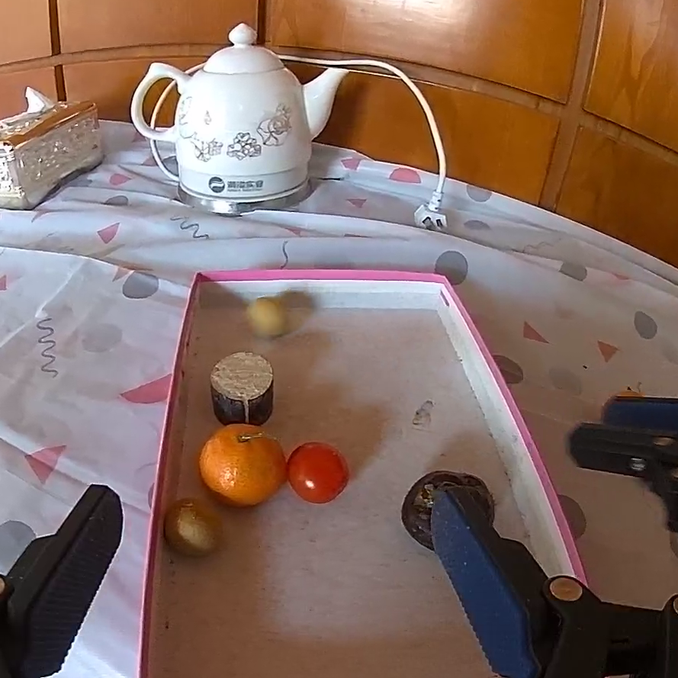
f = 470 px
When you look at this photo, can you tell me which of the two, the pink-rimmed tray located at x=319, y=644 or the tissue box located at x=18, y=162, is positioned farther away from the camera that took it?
the tissue box
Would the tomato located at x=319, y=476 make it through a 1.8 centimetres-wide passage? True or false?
false
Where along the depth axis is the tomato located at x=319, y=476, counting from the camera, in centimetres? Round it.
21 centimetres
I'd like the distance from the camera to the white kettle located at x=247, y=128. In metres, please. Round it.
0.41 metres
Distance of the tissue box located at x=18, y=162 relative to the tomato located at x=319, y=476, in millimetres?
504 millimetres
